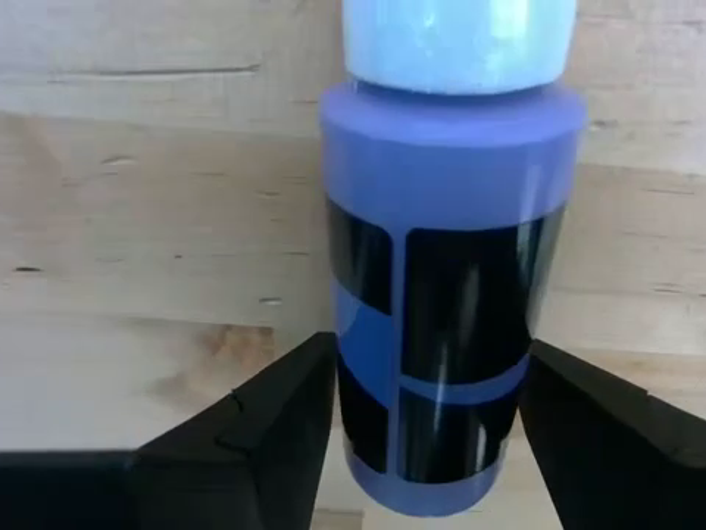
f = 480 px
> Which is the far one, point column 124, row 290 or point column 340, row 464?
point column 340, row 464
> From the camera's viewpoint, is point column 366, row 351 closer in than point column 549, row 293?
yes
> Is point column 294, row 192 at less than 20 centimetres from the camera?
yes
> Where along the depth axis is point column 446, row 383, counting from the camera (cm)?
6.9 centimetres
